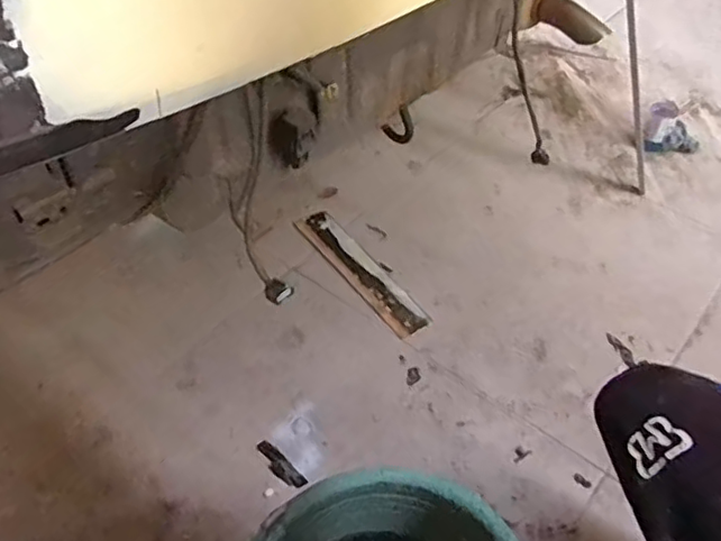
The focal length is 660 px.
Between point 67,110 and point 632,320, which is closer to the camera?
point 67,110

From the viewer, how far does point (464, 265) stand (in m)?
1.149

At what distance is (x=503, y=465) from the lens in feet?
2.931

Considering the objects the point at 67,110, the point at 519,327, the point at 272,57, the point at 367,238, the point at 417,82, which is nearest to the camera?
the point at 67,110

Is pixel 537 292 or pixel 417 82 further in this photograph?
pixel 537 292

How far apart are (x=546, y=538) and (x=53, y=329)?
775 mm

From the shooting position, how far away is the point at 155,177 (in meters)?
0.582

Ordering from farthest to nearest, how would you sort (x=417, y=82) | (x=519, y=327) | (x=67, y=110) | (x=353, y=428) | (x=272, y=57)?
1. (x=519, y=327)
2. (x=353, y=428)
3. (x=417, y=82)
4. (x=272, y=57)
5. (x=67, y=110)

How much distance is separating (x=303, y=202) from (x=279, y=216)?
0.067 meters

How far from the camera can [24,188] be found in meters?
0.496

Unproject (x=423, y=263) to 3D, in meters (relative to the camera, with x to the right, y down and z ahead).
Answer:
(0.112, -0.013, 1.157)

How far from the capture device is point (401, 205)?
4.136 feet

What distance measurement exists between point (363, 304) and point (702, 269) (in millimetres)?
621

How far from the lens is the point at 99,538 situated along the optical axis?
81.2 centimetres

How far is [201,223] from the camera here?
0.666 m

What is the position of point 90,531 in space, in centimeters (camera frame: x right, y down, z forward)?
(-33.6, 32.5, 81.8)

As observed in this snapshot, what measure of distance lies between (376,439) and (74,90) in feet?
2.341

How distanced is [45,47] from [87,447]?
2.350 ft

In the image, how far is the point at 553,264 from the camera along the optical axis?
116.5cm

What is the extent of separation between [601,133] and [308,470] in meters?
0.986

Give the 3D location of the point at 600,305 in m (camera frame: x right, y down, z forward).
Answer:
(0.399, 0.059, 1.095)

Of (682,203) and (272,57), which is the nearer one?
(272,57)

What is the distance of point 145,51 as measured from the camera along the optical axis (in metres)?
0.340
